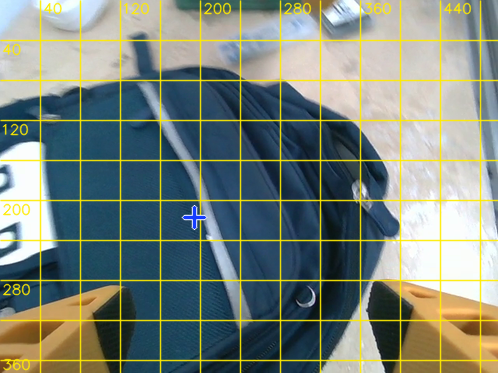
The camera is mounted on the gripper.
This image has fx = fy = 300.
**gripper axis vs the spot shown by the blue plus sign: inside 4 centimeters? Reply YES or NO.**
NO.

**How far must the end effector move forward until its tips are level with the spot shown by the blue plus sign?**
About 11.3 centimeters.

